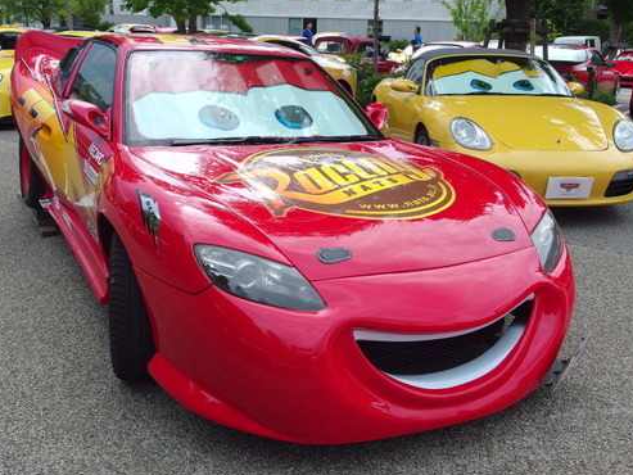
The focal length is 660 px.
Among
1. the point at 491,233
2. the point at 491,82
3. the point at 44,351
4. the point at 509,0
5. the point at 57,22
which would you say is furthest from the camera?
the point at 57,22

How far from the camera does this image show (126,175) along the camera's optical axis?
2528mm

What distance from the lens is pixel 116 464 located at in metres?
2.18

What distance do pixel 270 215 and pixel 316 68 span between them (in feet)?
5.27

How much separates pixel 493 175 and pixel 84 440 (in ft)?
6.42

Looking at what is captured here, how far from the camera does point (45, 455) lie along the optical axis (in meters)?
2.22

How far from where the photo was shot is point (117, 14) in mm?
52602

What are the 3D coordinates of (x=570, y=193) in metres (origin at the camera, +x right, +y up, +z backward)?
(1.86, 0.32, -4.86)

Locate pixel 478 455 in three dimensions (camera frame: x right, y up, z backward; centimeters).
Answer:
(54, -73, -224)

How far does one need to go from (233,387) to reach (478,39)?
25.5 meters

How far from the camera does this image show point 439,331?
200 centimetres

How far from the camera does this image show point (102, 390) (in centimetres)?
262

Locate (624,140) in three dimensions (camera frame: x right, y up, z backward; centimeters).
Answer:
(240, 76, -517)

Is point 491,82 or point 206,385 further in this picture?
point 491,82

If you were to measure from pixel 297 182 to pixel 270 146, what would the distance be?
496 mm

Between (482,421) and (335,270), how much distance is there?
87cm

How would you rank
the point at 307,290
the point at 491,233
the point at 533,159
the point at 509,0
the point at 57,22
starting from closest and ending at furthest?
the point at 307,290 → the point at 491,233 → the point at 533,159 → the point at 509,0 → the point at 57,22

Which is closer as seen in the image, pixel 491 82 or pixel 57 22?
pixel 491 82

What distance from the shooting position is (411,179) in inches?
106

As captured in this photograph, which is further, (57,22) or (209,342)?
(57,22)

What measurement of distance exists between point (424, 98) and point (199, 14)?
9256 millimetres

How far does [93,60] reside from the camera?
371cm

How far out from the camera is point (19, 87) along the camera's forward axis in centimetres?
479
